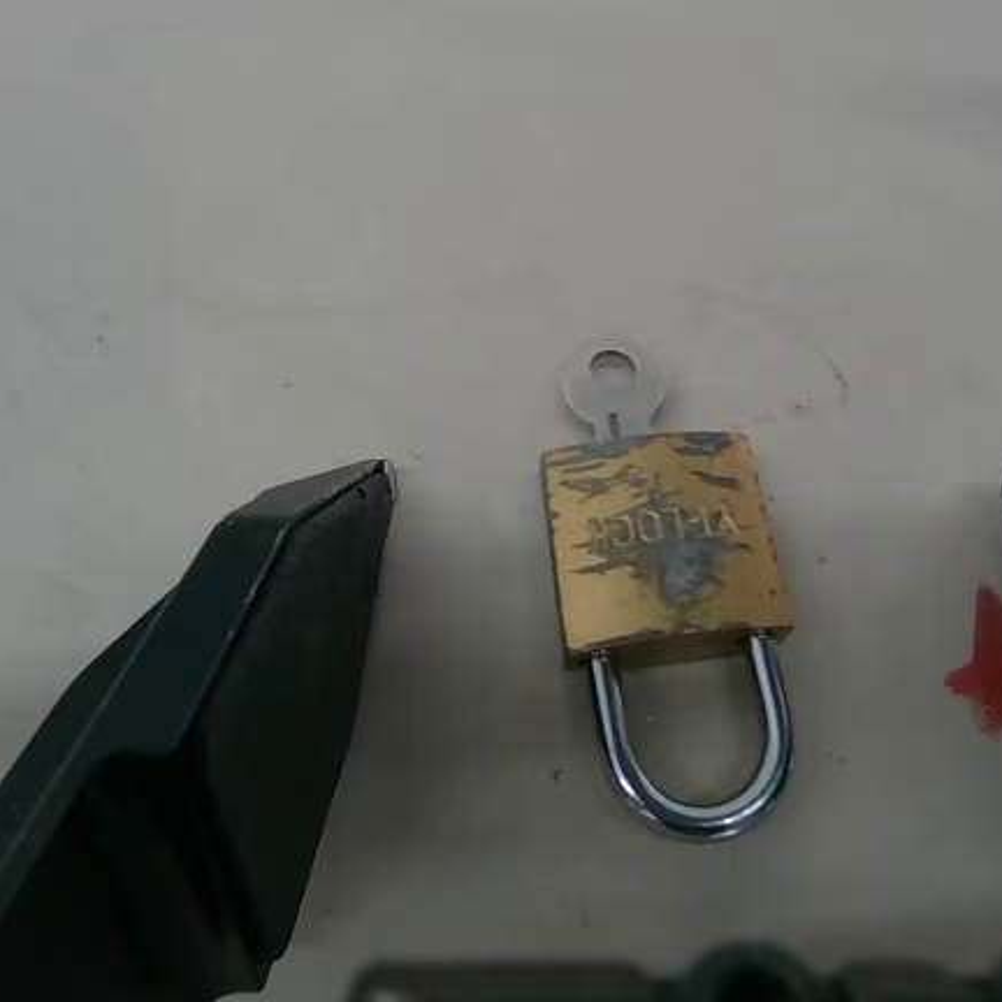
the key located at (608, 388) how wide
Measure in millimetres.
23 millimetres wide.
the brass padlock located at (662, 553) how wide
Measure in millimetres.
23 millimetres wide.
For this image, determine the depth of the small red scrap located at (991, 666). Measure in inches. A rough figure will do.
4 inches from the camera.
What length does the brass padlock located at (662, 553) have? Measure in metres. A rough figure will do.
It's about 0.06 metres long.
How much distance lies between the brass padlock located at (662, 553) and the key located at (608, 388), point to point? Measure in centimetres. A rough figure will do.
3 centimetres
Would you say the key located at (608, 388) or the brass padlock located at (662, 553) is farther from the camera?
My answer is the key.
